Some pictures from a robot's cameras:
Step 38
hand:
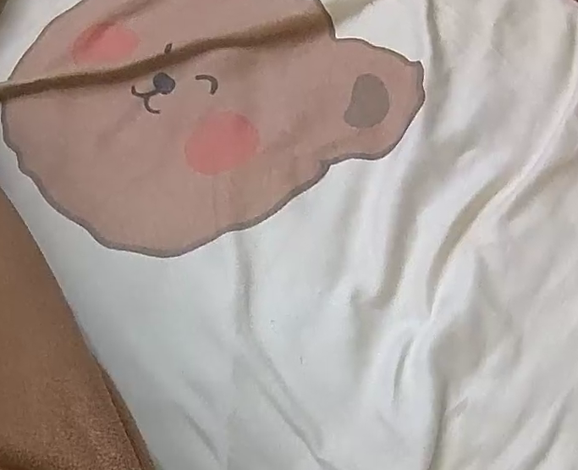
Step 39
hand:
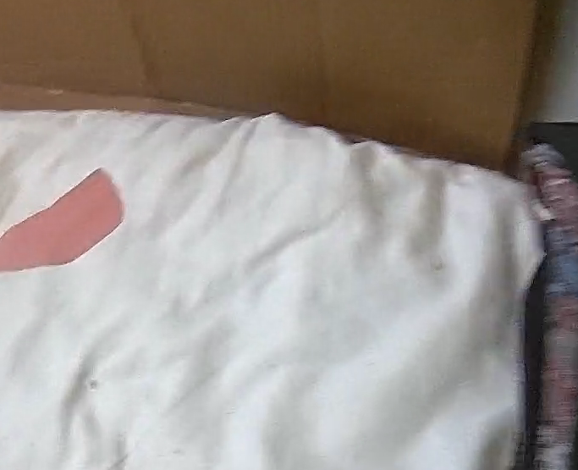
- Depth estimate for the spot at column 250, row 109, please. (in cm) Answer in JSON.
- {"answer_cm": 40.3}
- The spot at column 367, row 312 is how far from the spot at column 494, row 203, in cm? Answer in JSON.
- {"answer_cm": 10.6}
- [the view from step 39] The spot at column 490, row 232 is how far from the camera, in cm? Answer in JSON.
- {"answer_cm": 30.8}
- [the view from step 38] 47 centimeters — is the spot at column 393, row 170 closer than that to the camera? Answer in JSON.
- {"answer": true}
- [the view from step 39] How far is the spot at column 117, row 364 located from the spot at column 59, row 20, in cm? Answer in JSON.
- {"answer_cm": 26.1}
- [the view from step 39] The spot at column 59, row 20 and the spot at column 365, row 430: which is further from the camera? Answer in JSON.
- {"answer": "spot at column 59, row 20"}
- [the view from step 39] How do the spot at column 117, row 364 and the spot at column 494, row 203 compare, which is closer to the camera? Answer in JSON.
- {"answer": "spot at column 117, row 364"}
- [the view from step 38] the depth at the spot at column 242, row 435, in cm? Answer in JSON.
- {"answer_cm": 24.2}
